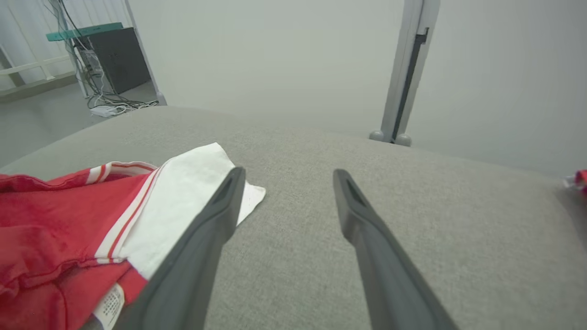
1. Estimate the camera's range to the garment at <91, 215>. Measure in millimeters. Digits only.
184
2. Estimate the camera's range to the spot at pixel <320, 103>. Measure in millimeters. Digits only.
647
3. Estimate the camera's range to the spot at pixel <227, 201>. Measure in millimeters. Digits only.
84
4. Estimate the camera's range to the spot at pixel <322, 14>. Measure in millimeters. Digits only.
526
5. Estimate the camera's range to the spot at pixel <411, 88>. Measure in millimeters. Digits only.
525
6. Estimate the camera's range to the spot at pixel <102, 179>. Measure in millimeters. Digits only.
209
